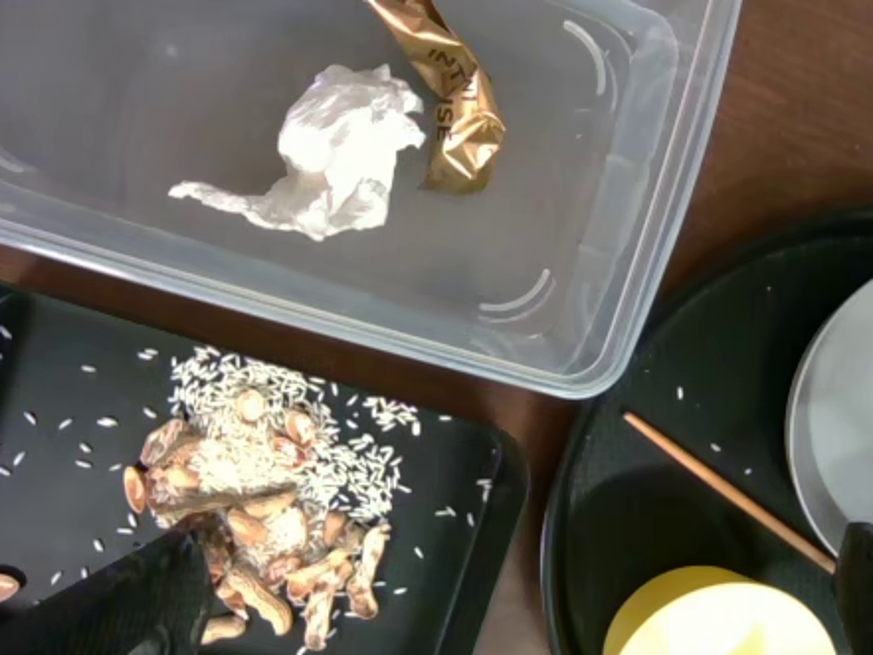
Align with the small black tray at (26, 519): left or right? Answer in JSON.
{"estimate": "left"}
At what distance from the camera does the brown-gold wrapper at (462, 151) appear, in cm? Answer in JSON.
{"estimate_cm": 28.9}
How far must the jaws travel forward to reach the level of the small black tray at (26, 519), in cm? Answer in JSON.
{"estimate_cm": 16.4}
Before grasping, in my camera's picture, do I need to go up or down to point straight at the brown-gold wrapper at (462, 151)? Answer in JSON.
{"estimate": "up"}
